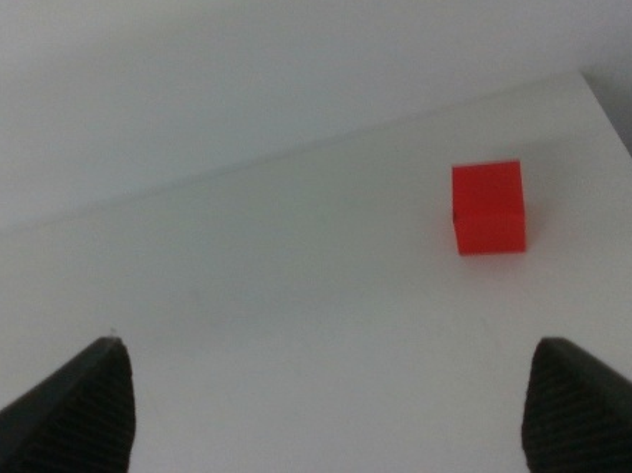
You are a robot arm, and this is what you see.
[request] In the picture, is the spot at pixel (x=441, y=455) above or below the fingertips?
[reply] below
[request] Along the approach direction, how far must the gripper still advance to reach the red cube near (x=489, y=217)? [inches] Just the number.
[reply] 13.5
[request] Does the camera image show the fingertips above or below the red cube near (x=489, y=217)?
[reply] below
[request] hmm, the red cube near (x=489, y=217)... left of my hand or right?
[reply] right
